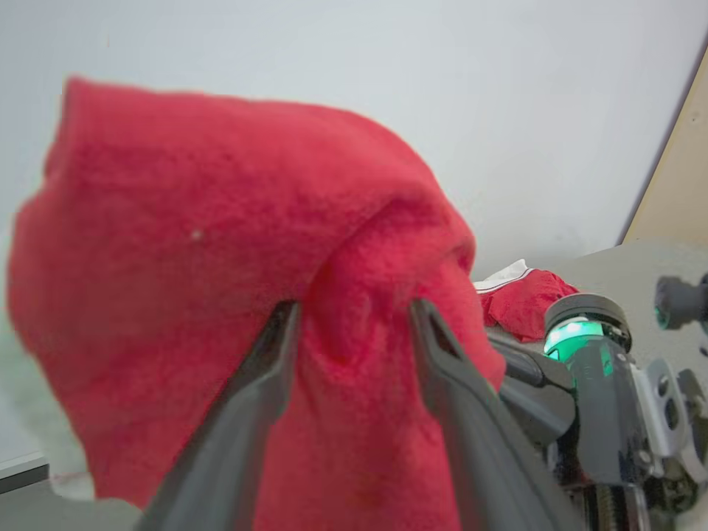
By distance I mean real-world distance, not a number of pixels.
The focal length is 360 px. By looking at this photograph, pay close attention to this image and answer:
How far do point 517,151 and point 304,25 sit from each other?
631mm

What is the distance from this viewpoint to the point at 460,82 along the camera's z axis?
30.20 inches

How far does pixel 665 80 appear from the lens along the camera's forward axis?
116.8cm

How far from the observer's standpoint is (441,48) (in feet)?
2.333

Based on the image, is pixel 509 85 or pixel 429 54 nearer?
pixel 429 54

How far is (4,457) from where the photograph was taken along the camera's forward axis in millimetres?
546

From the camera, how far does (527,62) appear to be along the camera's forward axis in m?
0.839

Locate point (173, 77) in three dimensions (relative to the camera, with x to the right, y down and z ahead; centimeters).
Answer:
(-25.1, -26.3, 49.8)

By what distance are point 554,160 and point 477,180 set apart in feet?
1.022

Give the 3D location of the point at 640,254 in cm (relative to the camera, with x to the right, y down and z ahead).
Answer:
(81.8, -3.3, 102.4)

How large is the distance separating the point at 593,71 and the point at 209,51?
3.242 ft

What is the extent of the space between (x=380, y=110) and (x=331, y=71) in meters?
0.123

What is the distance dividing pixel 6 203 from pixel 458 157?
0.821m

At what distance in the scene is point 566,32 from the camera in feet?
2.835

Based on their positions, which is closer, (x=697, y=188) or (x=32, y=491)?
(x=32, y=491)

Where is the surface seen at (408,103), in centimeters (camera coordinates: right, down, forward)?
(10.8, -31.8, 72.1)

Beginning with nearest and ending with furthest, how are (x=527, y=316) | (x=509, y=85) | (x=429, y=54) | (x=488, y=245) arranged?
(x=527, y=316), (x=429, y=54), (x=509, y=85), (x=488, y=245)

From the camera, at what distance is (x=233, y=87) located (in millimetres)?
544

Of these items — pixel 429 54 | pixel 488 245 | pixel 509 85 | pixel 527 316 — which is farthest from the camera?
pixel 488 245

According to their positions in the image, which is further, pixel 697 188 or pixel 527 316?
pixel 697 188

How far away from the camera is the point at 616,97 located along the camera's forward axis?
1.082 metres

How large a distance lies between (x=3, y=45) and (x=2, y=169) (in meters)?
0.145

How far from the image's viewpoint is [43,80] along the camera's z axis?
0.424 metres
